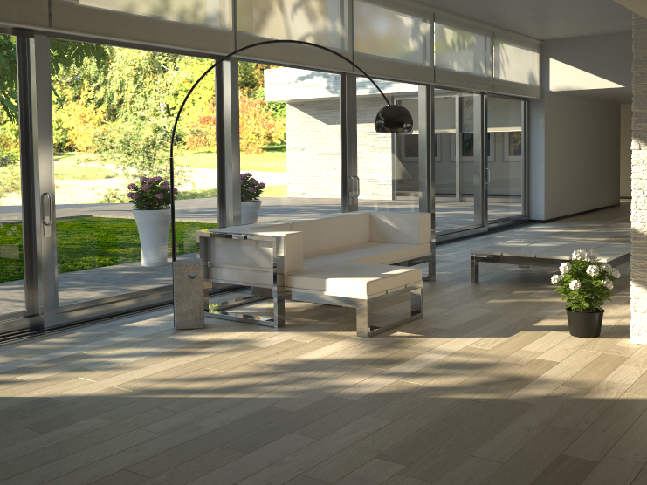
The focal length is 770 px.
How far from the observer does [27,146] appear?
17.5ft

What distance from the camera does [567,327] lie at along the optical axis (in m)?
5.38

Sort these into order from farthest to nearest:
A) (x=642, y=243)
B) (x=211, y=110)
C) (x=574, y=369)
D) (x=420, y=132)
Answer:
(x=420, y=132)
(x=211, y=110)
(x=642, y=243)
(x=574, y=369)

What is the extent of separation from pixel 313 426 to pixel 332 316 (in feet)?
7.70

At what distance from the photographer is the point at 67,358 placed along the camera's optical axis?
15.5ft

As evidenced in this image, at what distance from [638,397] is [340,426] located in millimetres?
1514

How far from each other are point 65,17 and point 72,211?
1375 millimetres

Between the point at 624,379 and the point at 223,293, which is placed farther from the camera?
the point at 223,293

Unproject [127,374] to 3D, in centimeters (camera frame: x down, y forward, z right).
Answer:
(74, 436, -109)

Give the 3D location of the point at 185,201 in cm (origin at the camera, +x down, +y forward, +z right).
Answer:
(-35, 651, -116)

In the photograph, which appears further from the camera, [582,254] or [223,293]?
[223,293]

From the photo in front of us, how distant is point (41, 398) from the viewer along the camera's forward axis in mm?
3962

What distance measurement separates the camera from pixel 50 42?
5.34m

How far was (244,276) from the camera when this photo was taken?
5.73 meters

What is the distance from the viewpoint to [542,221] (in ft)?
42.8

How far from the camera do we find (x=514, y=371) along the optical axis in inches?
171

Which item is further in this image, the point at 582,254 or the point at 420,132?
the point at 420,132

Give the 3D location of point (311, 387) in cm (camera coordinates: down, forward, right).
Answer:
(75, 408, -6)

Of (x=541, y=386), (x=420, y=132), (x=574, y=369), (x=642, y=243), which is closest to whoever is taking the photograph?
(x=541, y=386)

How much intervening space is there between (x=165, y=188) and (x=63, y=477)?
3.59m

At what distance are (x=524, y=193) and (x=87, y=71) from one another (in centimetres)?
905

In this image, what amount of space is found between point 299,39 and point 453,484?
17.7ft

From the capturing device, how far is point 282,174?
24.3 feet
